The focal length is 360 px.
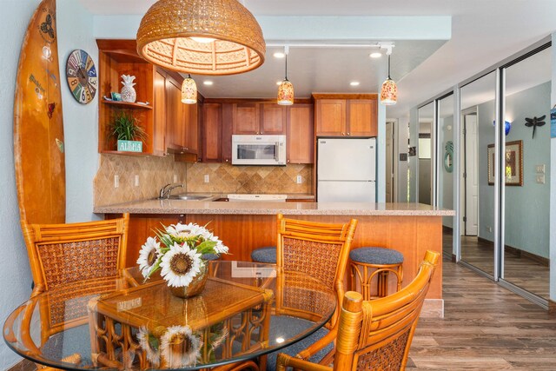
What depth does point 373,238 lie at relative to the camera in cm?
289

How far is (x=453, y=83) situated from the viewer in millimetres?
4691

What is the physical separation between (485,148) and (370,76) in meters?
1.58

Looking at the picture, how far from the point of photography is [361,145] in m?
4.68

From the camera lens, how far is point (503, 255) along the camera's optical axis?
3.84 metres

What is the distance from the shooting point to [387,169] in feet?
24.9

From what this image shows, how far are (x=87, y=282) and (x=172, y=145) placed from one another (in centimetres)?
231

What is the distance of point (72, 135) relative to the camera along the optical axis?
259 cm

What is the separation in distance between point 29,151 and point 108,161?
40.0 inches

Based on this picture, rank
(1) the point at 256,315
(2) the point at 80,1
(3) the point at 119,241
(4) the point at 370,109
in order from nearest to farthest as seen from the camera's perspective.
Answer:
(1) the point at 256,315, (3) the point at 119,241, (2) the point at 80,1, (4) the point at 370,109

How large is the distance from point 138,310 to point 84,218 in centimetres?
184

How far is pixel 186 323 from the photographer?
1.09 metres

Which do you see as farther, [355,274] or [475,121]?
[475,121]

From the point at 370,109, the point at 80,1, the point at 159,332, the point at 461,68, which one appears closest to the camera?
the point at 159,332

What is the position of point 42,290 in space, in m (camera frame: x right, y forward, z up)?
(-1.04, 1.59, -0.46)

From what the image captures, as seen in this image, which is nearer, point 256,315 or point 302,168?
point 256,315

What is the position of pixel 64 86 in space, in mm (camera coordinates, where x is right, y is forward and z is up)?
(-1489, 2510, 692)

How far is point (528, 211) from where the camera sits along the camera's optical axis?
3488mm

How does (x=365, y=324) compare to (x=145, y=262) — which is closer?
(x=365, y=324)

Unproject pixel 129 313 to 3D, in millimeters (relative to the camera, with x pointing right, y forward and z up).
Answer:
(-489, 1181, -420)

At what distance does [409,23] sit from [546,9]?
97 cm

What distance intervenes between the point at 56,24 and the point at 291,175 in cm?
351

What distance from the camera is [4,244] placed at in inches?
79.2
